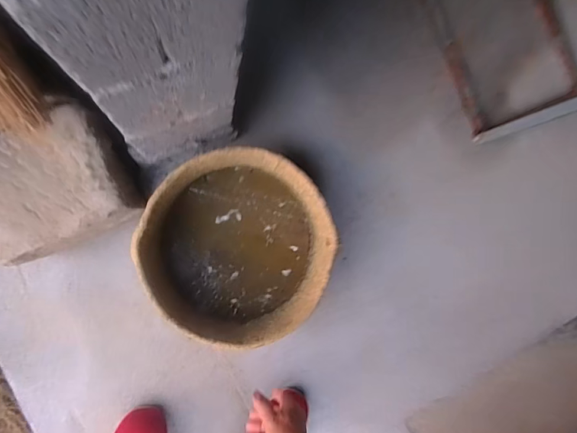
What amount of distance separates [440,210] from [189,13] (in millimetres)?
827

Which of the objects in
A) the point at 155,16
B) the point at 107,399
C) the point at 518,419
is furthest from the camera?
the point at 518,419

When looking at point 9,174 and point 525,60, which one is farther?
point 525,60

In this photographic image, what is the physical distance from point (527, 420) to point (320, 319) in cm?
59.0

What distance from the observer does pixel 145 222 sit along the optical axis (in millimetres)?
718

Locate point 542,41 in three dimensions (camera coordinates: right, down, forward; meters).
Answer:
(0.647, -0.446, 0.985)

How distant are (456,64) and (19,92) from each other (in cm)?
90.0

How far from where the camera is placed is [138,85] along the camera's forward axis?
0.43m

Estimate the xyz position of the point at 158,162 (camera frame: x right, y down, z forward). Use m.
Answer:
(-0.252, -0.105, 0.795)

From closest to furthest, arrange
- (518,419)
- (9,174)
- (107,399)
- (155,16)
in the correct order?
1. (155,16)
2. (9,174)
3. (107,399)
4. (518,419)

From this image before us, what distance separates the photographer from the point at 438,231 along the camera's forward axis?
3.306 feet

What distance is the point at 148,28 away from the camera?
1.124ft

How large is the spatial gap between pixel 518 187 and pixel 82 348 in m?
1.09

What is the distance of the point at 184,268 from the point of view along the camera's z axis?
83.3 cm

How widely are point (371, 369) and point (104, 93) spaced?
0.82 m

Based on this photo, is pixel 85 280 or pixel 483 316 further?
pixel 483 316

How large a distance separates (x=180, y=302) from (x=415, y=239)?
57.8 centimetres

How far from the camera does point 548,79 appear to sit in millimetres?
977

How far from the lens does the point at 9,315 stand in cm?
84.8

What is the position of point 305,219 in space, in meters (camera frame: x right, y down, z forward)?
(0.040, 0.006, 0.874)

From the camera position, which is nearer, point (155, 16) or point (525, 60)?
point (155, 16)

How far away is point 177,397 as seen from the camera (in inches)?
34.70

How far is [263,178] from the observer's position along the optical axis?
0.86 meters
